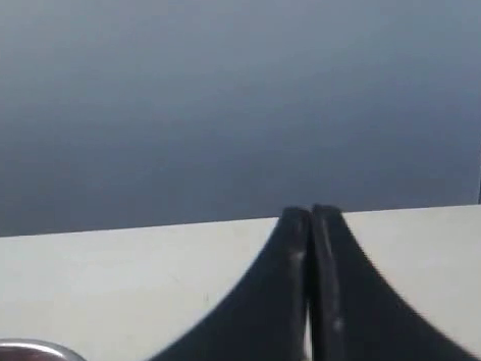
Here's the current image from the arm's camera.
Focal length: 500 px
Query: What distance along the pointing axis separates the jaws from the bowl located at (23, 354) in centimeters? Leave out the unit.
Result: 22.0
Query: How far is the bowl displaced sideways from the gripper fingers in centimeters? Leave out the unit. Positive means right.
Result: -23.4
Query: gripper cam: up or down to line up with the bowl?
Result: down
